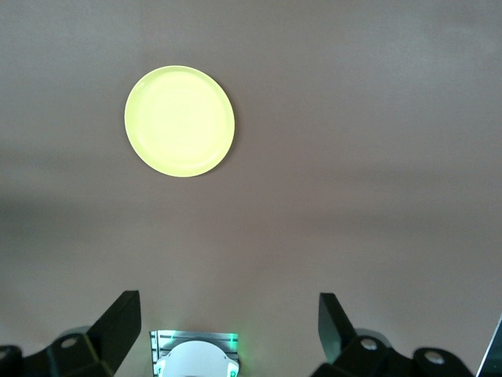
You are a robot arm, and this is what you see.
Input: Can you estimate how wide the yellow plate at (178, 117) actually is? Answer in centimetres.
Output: 18.6 cm.
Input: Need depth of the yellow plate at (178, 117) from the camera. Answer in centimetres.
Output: 52.3 cm.
